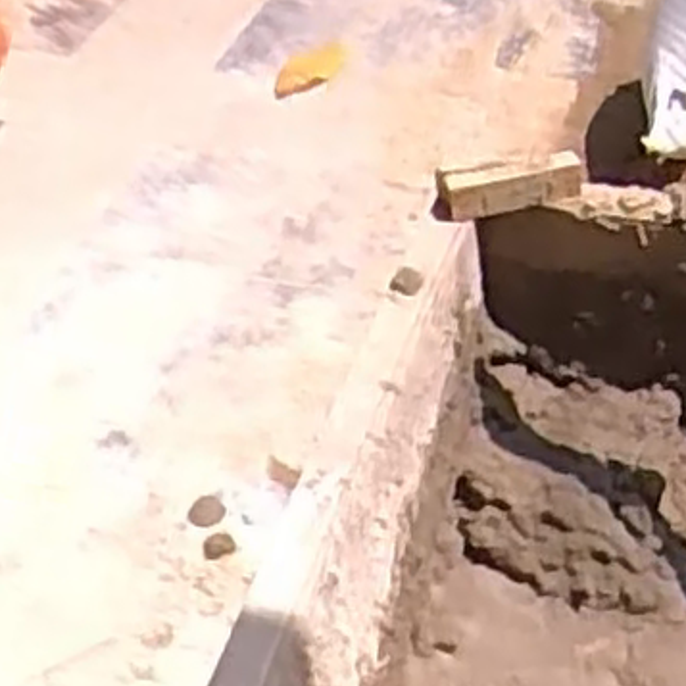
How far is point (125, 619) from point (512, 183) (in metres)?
0.563

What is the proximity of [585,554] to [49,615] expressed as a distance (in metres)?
0.528

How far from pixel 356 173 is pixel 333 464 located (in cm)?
84.7

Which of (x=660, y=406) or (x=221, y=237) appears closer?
(x=660, y=406)

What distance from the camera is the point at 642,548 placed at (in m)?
1.259

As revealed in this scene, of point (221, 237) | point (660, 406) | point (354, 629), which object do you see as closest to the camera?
point (354, 629)

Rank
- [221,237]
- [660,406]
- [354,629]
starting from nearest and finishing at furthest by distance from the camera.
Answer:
[354,629]
[660,406]
[221,237]

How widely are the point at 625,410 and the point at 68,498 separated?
0.608 metres

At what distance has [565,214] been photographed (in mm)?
1255

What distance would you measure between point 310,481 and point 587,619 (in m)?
0.379

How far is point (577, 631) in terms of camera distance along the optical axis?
124.3 centimetres

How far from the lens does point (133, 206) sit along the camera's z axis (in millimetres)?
1857

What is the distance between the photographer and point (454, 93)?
204.1 cm

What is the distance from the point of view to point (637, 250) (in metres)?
1.261

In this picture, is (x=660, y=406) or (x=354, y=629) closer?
(x=354, y=629)

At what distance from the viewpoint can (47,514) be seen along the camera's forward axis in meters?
1.448

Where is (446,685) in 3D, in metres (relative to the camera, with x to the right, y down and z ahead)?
(0.096, 0.318, 1.228)

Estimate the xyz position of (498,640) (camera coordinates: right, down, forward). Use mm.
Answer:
(146, 280, 1242)

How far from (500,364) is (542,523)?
18.8 cm

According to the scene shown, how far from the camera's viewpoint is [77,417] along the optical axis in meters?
1.570

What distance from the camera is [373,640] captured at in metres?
1.092

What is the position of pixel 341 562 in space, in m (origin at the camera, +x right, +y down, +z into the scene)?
(-0.001, 0.164, 0.996)
